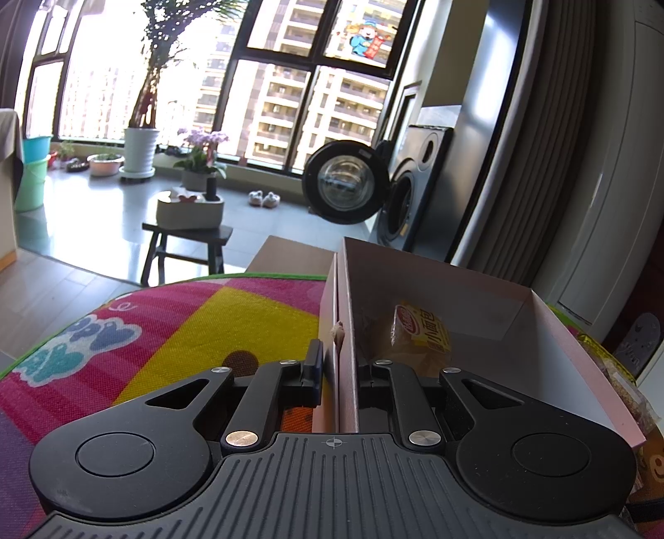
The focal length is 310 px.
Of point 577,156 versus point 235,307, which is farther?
point 577,156

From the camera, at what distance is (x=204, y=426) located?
0.07 m

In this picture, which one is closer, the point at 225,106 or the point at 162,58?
the point at 162,58

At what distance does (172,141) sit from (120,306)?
2.65 meters

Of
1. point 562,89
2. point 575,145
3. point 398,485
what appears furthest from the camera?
point 575,145

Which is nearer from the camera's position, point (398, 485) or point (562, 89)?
point (398, 485)

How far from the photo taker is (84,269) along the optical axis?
0.96 m

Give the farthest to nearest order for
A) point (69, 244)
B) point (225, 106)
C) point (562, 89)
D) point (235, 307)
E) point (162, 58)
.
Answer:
point (225, 106)
point (162, 58)
point (69, 244)
point (562, 89)
point (235, 307)

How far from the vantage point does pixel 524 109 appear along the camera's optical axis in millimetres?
670

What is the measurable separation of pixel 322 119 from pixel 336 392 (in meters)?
2.61

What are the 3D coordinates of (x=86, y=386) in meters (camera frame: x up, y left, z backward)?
(-0.064, 0.139, -0.125)

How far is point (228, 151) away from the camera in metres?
2.46

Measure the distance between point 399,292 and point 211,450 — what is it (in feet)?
0.65

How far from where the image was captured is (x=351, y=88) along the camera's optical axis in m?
2.23

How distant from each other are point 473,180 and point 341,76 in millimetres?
1865

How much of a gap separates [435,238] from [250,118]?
2.02 m

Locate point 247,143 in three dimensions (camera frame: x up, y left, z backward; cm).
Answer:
(111.7, 73.7, -244.7)

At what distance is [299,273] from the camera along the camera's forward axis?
334 mm

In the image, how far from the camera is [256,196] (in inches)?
86.62

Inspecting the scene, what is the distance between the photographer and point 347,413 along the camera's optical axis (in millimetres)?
94

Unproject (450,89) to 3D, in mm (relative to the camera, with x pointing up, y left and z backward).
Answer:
(1070, -688, -1486)

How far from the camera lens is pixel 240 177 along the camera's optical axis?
2.44 metres

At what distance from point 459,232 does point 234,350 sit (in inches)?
35.82
